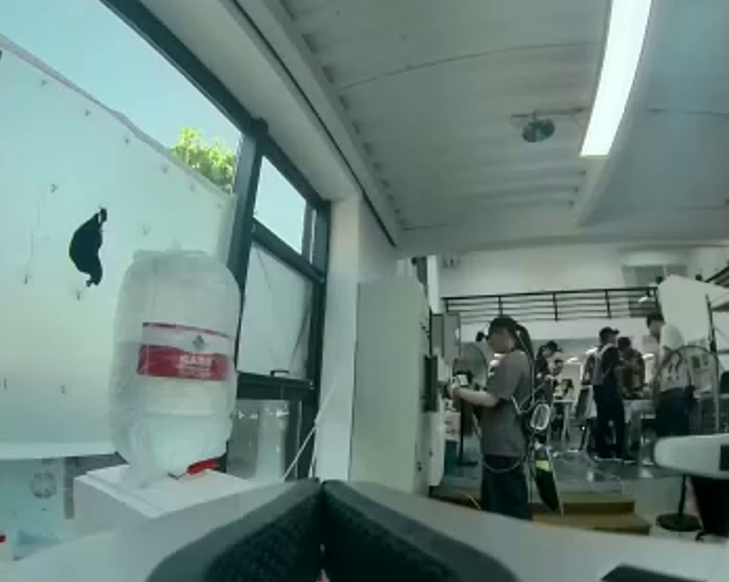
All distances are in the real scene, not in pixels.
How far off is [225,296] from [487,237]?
120.19 inches

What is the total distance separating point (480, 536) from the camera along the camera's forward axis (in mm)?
64

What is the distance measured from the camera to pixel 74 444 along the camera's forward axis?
2.302 feet

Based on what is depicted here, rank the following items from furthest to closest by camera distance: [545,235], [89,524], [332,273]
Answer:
[545,235] → [332,273] → [89,524]

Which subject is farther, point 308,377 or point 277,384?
point 308,377

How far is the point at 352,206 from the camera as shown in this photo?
255.3cm

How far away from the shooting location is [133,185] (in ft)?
3.436

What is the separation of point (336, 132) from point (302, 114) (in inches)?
13.68

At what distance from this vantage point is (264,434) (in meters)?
1.697

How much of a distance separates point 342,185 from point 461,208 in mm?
1342

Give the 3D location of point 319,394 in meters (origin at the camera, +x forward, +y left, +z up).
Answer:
(2.134, 0.308, -0.733)

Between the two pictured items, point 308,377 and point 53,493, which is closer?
point 53,493

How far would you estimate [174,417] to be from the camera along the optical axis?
49.4 centimetres

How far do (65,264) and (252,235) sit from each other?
3.248 ft

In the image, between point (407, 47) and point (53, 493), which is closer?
point (53, 493)

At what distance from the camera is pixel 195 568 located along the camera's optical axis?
4.6 cm

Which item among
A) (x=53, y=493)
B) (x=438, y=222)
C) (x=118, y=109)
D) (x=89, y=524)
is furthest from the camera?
(x=438, y=222)

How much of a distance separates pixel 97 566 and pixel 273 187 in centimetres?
218.8

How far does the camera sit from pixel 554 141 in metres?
2.191

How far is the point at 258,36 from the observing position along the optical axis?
1.369 m

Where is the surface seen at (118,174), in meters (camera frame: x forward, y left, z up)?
(0.982, 0.934, 0.479)

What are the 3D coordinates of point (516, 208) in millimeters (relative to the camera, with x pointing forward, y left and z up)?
(3038, -1508, 825)

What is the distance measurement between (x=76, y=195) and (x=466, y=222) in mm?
3275
